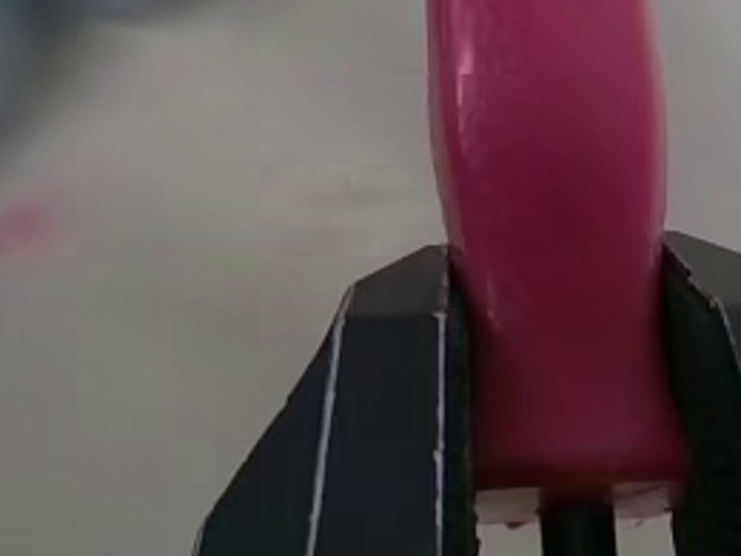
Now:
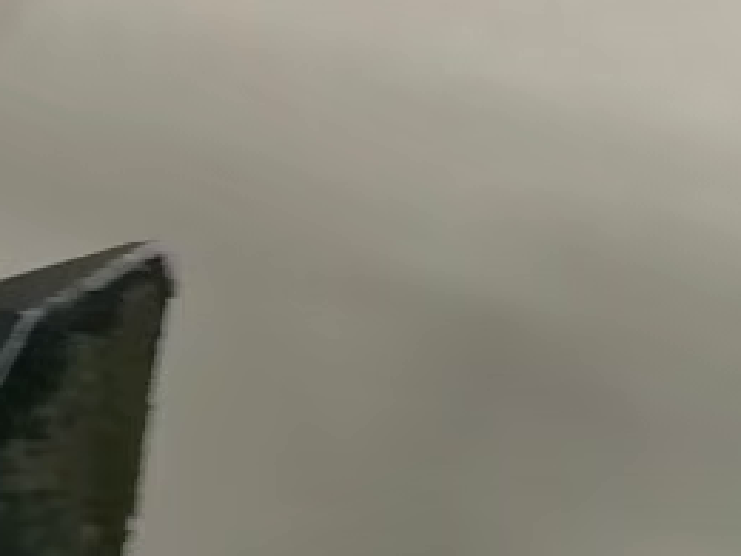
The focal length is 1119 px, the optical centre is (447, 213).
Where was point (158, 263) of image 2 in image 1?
on the gripper
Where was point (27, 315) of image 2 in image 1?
on the gripper
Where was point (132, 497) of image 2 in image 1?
on the gripper
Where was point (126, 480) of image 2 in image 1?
on the gripper
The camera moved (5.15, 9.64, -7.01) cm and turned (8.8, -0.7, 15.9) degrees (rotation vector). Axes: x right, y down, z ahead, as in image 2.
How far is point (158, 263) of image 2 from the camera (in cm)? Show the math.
Match in image 1: it moves with the camera, so can't triangulate
Depth by eye ≈ 9.6 cm
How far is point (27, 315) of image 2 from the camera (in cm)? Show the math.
Match in image 1: it moves with the camera, so can't triangulate
Depth by eye ≈ 7.2 cm
